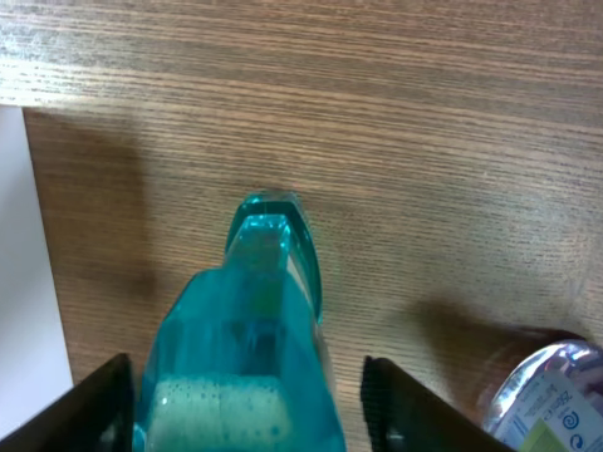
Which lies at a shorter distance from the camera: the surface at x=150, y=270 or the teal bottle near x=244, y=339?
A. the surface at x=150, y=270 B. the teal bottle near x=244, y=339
B. the teal bottle near x=244, y=339
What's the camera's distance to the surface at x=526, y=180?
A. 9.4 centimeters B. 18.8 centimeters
B. 18.8 centimeters
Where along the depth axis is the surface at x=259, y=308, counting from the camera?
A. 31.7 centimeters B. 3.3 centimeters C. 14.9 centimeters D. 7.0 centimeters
D. 7.0 centimeters
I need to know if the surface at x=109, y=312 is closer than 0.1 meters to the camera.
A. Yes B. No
B. No
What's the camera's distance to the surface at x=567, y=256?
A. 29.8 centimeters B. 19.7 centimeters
B. 19.7 centimeters
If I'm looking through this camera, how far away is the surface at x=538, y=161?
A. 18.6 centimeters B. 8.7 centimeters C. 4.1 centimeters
A. 18.6 centimeters
